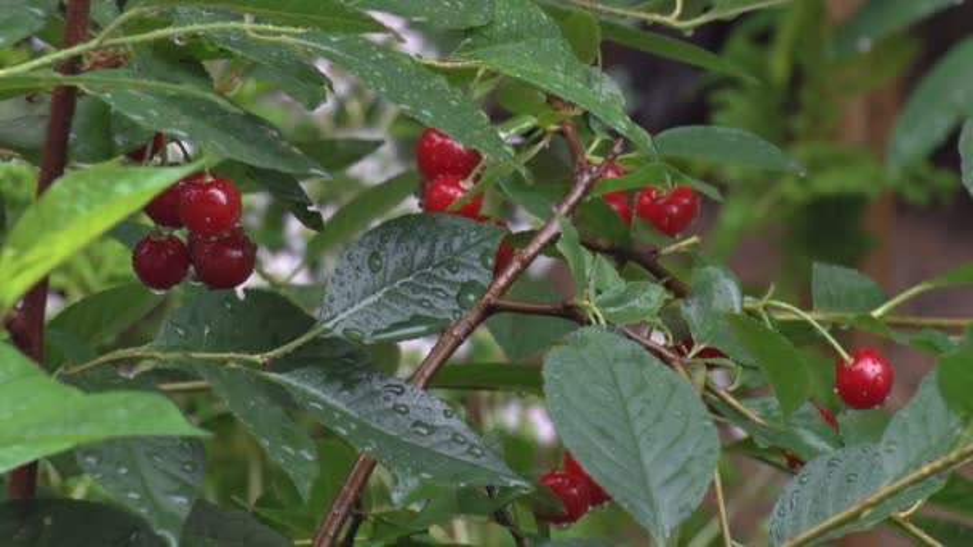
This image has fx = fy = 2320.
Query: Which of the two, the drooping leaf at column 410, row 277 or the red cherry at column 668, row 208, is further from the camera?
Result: The red cherry.
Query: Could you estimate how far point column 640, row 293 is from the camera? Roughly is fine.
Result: ~23 inches.
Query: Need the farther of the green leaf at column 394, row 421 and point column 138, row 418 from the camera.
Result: The green leaf at column 394, row 421.
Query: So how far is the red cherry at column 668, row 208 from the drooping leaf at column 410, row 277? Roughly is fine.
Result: ~6 inches.
